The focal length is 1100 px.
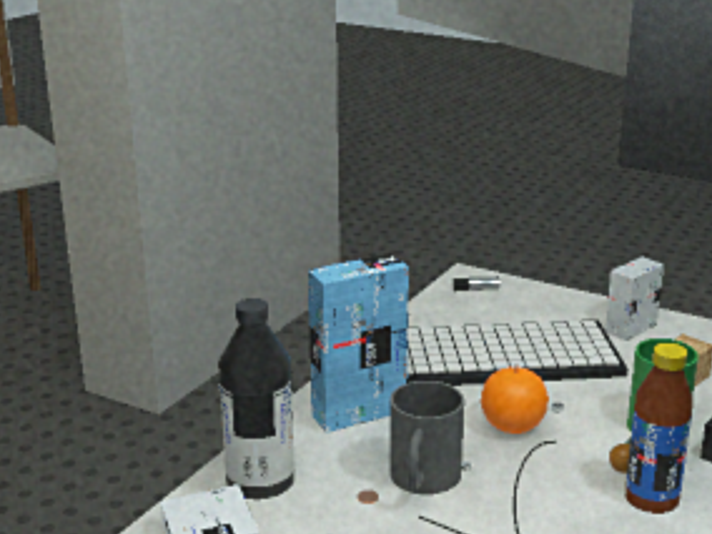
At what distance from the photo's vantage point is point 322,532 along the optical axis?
1.031 meters

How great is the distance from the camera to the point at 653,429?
1.014 metres

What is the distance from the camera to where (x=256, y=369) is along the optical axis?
3.369 ft

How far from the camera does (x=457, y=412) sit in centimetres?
105.9

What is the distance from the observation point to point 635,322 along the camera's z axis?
1.373 meters

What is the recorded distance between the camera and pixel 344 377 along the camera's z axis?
1170 mm

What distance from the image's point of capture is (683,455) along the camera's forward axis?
1.029m

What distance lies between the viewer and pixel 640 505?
105.1 cm

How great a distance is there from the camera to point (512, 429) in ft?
3.804

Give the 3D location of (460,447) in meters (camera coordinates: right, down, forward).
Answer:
(0.104, 0.180, 1.083)

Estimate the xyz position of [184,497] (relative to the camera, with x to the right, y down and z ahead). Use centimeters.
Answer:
(-16.0, 21.8, 104.2)

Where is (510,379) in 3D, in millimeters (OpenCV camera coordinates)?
(164, 121, 1157)

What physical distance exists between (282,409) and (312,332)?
0.136m
